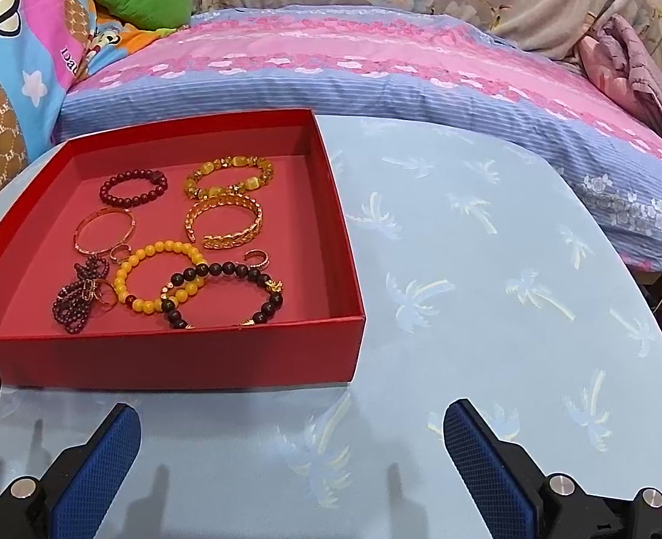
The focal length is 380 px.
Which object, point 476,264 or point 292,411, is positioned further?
point 476,264

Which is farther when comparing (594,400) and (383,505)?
(594,400)

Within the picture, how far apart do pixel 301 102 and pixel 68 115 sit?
359 millimetres

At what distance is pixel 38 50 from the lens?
365 millimetres

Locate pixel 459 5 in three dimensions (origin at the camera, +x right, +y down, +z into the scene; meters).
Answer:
(0.431, -0.848, 0.944)

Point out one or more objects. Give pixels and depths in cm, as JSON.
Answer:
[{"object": "red tray", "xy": [181, 363], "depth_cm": 14.9}, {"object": "table", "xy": [474, 271], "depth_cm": 24.4}]

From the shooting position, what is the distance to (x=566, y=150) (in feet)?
1.47

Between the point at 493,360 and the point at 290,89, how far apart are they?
15.89 inches

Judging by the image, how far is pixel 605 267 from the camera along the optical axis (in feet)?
0.86

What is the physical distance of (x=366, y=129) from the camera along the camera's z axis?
39.9cm

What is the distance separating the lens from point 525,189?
1.101 ft

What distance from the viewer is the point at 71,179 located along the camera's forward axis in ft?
0.97

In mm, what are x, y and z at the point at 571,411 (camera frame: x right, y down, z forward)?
(138, 75, 171)

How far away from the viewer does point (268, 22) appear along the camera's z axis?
2.713 ft

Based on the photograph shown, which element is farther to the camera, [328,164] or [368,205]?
[368,205]

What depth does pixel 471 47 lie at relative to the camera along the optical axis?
817 millimetres

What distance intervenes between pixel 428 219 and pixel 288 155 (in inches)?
5.67

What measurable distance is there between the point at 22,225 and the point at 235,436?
0.23 m
